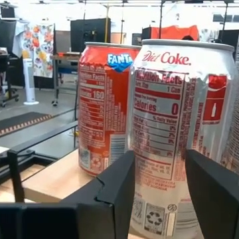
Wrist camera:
Operator: The Diet Coke can seen at (180, 133) from the red Fanta can seen at (105, 107), distance?
Robot: 8.5 centimetres
Operator: Please tell me the depth of the red Fanta can seen at (105, 107) as seen from the camera.
Robot: 18.2 centimetres
Operator: Under 1000 centimetres from the camera, the spot at pixel (38, 85)? Return a boolean.
Robot: true
Operator: I want to know how far the Diet Coke can seen at (180, 133) is from the camera.
Robot: 11.2 centimetres
Operator: Is the separation between the spot at pixel (15, 137) and the camera under 600 centimetres? Return a boolean.
Robot: true
Operator: please estimate depth for the spot at pixel (113, 152)
Robot: 19.3 centimetres
Operator: Compute the depth of the spot at pixel (204, 223) in camera coordinates.
Robot: 8.0 centimetres
